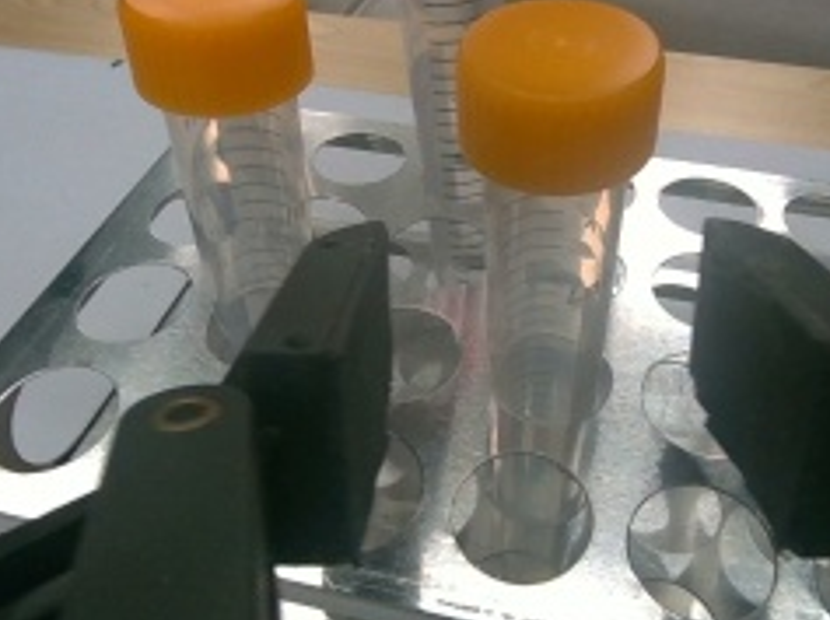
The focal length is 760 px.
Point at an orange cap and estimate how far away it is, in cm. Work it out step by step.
Pixel: (215, 22)
Opposite edges: (124, 36), (306, 36)
Size in the image = 306 - 124 = 182 px
Physical size ≈ 2.0 cm
Distance = focal length · physical size / size in the image = 760 · 2.0 / 182 = 8.4 cm
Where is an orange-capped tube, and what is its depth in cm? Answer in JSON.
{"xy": [558, 54], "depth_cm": 7.6}
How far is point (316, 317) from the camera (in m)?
0.076
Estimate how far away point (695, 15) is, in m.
1.895
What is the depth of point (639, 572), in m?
0.094
